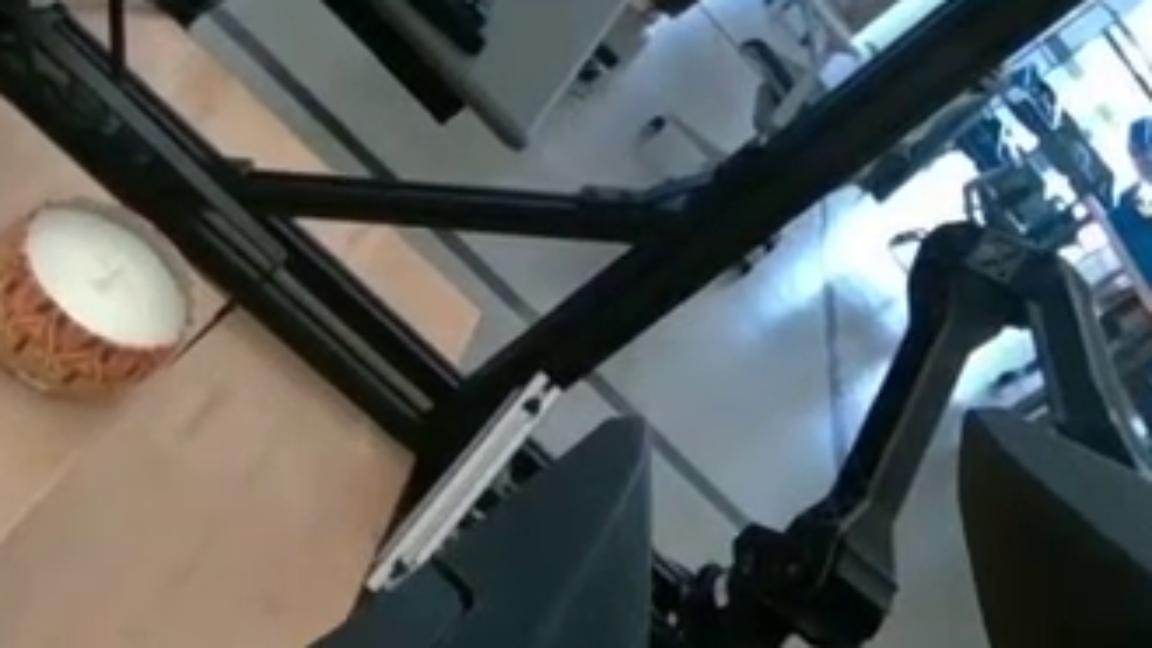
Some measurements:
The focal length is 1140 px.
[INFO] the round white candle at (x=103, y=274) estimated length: 58mm
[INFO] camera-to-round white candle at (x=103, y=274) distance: 360mm
